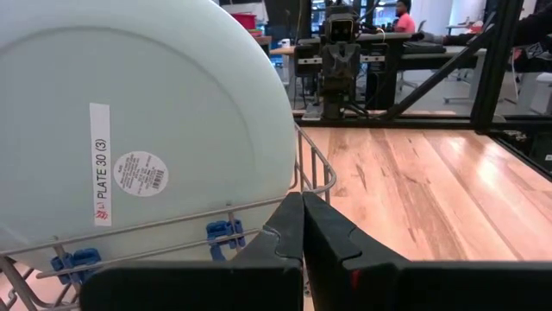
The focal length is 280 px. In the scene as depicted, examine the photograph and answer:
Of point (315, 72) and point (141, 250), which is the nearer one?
point (141, 250)

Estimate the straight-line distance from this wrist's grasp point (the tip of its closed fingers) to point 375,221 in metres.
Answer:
0.318

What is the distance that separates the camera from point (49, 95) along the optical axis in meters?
0.167

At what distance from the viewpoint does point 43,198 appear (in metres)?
0.188

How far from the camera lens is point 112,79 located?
171 millimetres

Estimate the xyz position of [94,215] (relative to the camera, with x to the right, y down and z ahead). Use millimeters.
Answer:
(-132, 41, 198)

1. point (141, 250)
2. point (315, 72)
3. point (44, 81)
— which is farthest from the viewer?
point (315, 72)

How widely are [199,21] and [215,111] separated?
0.056 m

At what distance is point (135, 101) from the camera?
0.179 m

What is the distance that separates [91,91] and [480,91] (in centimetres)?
79.7

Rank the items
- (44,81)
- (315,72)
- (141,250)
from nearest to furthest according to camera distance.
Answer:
(44,81) < (141,250) < (315,72)

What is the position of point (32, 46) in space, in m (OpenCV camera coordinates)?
(-0.139, -0.063, 0.156)

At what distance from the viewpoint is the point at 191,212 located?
8.31 inches

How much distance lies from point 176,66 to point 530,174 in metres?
0.594

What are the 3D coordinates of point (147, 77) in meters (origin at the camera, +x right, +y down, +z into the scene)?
(-0.082, -0.051, 0.174)

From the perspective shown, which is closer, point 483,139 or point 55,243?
point 55,243

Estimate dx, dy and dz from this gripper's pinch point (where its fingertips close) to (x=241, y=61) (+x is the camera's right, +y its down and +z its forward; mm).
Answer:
(-34, -83, 75)

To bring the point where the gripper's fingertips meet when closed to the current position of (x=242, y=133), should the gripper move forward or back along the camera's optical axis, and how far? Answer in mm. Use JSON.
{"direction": "forward", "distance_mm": 91}

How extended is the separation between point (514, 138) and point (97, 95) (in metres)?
0.888

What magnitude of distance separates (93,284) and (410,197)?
0.473m

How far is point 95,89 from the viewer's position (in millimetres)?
171

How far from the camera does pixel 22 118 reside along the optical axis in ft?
0.556

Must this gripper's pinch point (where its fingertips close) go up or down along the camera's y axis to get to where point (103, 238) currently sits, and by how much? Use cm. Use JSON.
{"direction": "down", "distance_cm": 4.0}

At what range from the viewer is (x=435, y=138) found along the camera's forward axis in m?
0.660

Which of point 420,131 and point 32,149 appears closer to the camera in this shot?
point 32,149

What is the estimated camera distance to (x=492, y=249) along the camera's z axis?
0.335 m

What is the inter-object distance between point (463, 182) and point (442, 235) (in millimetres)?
157
